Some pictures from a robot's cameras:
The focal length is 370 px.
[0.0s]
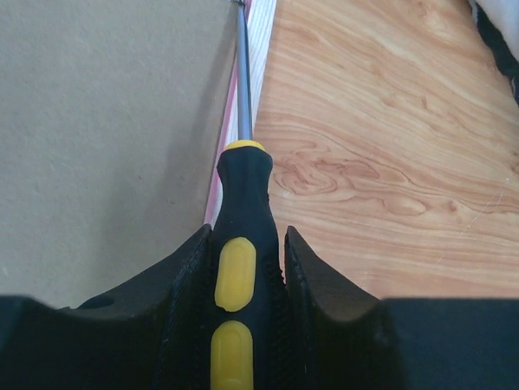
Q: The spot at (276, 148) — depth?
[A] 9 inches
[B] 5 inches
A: A
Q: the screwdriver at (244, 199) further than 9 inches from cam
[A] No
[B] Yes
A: A
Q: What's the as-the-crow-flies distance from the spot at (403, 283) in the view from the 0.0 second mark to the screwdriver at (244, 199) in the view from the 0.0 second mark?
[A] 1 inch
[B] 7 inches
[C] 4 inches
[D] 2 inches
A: B
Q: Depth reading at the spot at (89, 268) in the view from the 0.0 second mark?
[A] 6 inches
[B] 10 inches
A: A
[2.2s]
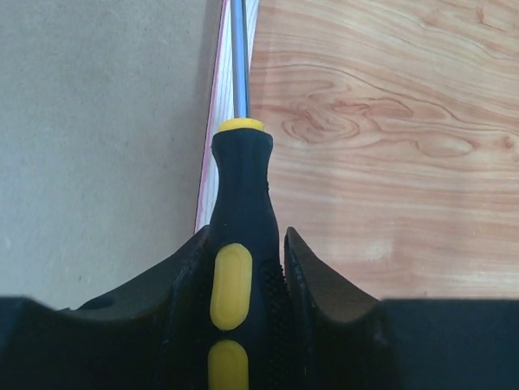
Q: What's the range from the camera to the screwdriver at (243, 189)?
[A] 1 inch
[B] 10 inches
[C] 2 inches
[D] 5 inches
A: D
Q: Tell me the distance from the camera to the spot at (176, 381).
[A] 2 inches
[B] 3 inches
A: B
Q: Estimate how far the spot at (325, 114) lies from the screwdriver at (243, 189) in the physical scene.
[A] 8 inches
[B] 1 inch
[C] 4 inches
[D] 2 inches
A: C
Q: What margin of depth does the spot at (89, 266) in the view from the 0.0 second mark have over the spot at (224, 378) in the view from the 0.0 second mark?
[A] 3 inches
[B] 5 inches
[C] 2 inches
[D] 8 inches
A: A
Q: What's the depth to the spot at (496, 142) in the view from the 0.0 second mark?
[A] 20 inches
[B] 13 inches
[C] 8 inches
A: B
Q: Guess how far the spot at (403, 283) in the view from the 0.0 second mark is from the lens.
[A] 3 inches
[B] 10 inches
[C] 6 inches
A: B
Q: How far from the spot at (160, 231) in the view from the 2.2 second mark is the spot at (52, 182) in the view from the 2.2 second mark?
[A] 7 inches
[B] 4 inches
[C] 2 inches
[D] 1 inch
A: C
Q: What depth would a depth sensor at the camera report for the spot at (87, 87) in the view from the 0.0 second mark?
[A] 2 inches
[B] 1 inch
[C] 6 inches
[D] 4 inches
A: C
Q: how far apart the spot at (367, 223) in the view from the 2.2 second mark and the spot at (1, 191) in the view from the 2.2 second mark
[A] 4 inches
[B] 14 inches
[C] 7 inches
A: C
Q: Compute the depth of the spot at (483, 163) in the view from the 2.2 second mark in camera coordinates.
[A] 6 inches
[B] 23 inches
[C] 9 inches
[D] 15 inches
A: C
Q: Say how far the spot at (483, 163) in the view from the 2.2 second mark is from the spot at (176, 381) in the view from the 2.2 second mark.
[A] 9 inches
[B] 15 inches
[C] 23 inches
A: A
